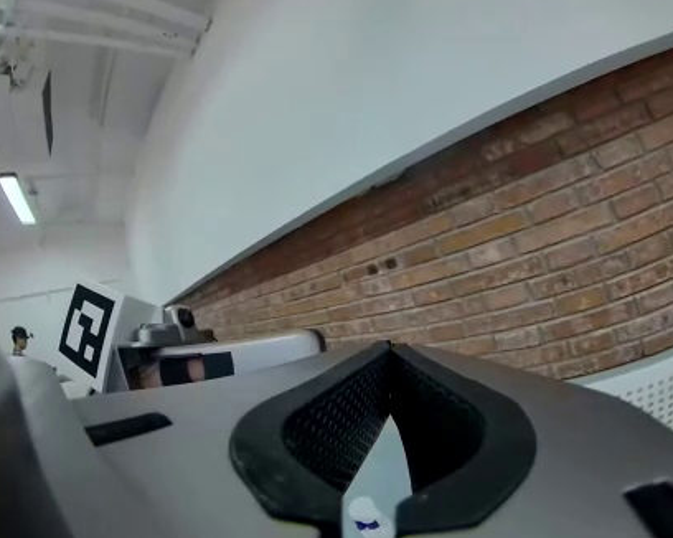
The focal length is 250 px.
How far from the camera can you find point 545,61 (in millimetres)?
245

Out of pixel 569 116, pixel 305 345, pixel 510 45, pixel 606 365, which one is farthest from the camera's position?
pixel 606 365

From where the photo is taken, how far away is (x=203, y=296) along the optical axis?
1.824 meters

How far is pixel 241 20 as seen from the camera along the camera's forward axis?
795 millimetres

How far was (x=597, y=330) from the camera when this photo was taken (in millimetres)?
395

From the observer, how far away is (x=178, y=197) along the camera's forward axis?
1435 millimetres

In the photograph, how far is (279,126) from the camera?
719mm

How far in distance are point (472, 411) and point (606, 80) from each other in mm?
712

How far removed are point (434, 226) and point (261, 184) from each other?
0.593 metres

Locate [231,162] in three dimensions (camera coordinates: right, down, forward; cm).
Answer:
(-43.9, -41.1, 94.2)

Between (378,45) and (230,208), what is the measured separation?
0.821 m

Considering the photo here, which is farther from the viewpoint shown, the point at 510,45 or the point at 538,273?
the point at 538,273

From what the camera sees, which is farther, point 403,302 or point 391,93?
point 403,302

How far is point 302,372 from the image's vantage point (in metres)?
0.096

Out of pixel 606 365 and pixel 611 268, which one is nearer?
pixel 611 268

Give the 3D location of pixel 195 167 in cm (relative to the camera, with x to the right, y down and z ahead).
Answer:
(-76.4, -49.7, 120.2)

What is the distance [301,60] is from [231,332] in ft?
5.023

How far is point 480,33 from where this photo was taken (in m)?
0.300

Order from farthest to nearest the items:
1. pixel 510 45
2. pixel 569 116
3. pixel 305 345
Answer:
pixel 569 116
pixel 510 45
pixel 305 345

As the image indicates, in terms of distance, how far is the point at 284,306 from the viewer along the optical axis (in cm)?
113.6

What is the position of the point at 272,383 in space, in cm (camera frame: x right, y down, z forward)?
(-2.2, 3.9, 8.5)

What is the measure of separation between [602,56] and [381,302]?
828 millimetres

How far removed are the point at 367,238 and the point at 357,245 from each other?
4.6 cm
